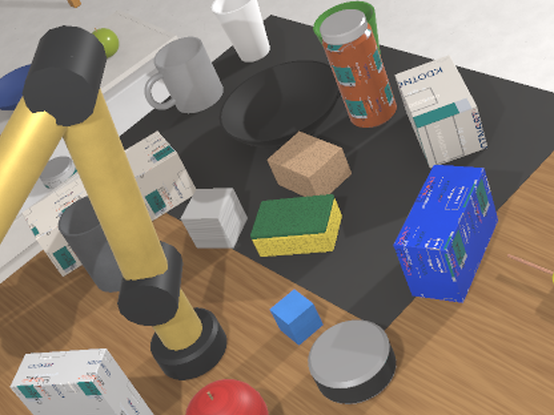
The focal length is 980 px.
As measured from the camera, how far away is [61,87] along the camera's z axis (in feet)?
2.686

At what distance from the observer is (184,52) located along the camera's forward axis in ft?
4.819

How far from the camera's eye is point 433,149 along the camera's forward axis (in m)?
1.165

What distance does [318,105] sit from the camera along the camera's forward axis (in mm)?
1350

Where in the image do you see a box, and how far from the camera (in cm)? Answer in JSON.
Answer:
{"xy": [446, 233], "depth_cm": 97.7}

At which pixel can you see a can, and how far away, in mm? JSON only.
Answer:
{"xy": [352, 362], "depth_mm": 959}

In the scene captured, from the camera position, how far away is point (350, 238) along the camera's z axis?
3.742 feet

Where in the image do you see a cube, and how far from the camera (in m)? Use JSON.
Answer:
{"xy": [215, 218], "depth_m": 1.170}

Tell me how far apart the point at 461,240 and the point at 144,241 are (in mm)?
319

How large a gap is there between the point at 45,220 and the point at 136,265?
32.2 centimetres

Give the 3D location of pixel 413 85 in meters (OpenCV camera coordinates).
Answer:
(0.170, -0.152, 1.206)

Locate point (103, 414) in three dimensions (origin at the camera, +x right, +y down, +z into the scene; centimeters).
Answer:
(-15.7, 18.7, 89.3)

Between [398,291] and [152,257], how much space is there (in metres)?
0.271

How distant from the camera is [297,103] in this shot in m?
1.373

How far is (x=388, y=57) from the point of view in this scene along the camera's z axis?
1.388 meters

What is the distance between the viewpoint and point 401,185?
3.866 ft
